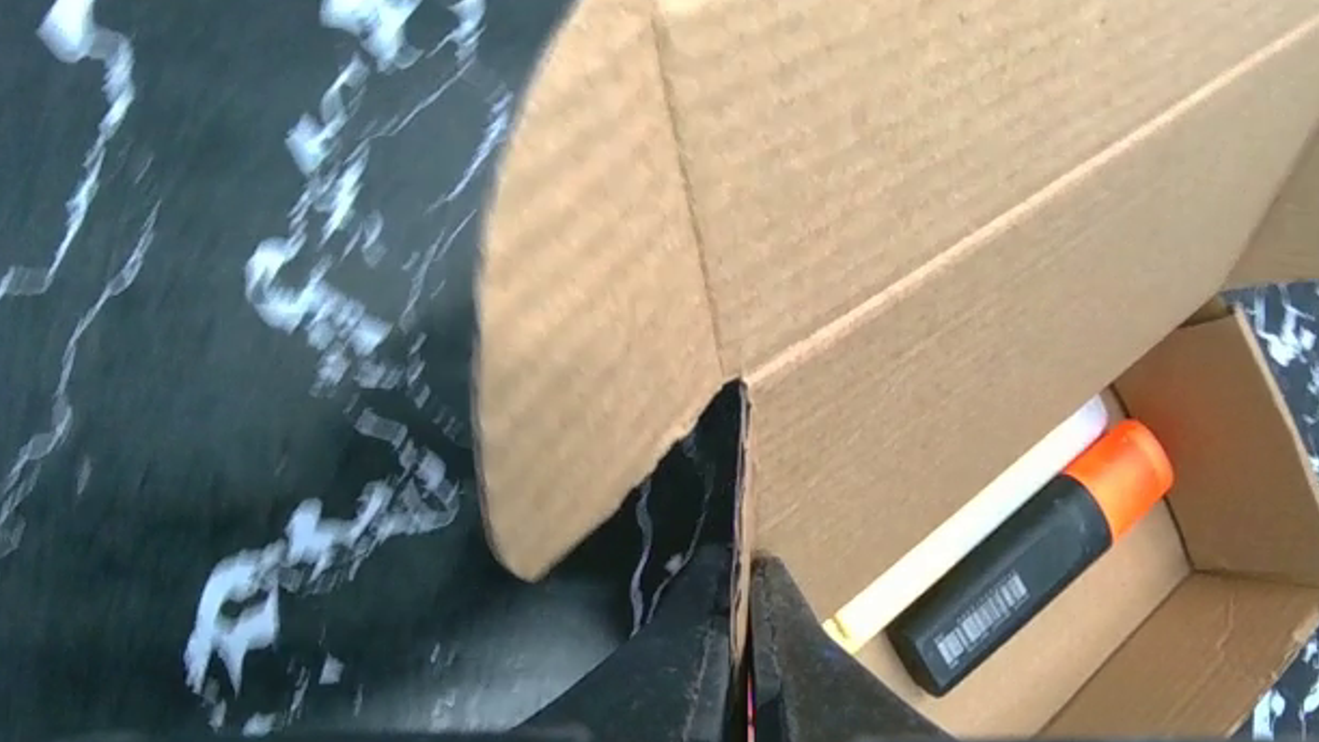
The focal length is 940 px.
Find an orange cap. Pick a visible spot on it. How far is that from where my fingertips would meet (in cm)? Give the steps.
Where the fingertips would meet: at (742, 571), depth ≈ 14.9 cm
Orange cap: at (1126, 471), depth ≈ 27.5 cm
Ahead = object depth - fingertip depth = 27.5 - 14.9 = 12.6 cm
Right of the fingertips ≈ 11.1 cm
Down from the fingertips ≈ -1.4 cm
Straight-line distance = √(ahead² + right² + down²) = √(12.6² + 11.1² + (-1.4)²) = 16.9 cm
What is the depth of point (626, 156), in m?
0.079
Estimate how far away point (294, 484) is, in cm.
20.1
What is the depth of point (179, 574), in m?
0.192
